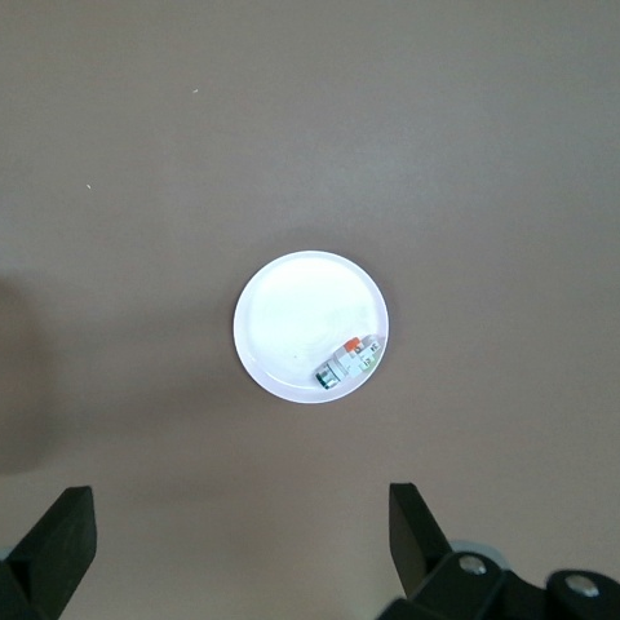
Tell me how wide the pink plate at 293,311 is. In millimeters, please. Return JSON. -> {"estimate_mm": 187}
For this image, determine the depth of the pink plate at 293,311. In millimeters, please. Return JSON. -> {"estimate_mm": 606}
